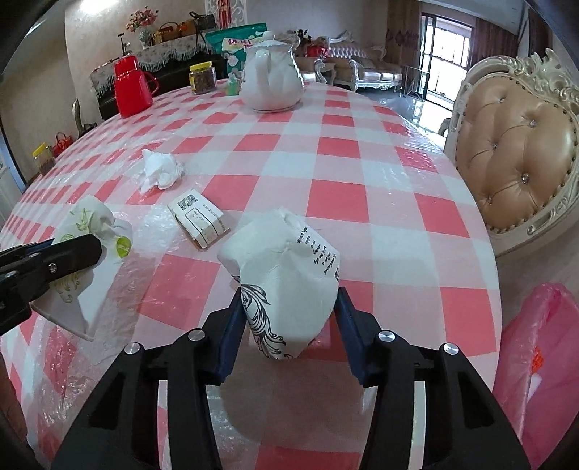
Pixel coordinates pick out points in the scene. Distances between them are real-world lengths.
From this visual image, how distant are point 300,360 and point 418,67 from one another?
5.733 metres

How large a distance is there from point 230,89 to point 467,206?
1.965 ft

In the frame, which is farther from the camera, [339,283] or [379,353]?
[339,283]

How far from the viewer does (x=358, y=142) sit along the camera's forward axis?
0.286 metres

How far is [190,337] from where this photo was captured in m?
0.072

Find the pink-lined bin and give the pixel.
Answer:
(536, 362)

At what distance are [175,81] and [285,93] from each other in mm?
2251

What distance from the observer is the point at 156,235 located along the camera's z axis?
0.594 feet

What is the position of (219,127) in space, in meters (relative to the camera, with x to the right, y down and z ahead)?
(-0.127, -0.193, 0.341)

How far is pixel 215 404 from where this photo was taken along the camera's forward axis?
96 millimetres

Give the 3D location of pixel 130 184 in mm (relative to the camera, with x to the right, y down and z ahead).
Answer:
(-224, -75, 245)

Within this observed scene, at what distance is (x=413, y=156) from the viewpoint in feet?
0.873

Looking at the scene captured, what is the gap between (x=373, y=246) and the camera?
168 mm

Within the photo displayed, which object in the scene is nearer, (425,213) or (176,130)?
(425,213)

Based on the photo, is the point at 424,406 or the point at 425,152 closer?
the point at 424,406

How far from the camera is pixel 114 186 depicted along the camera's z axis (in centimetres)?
24.9

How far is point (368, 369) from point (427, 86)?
574.7cm

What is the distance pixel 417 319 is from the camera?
0.126 meters
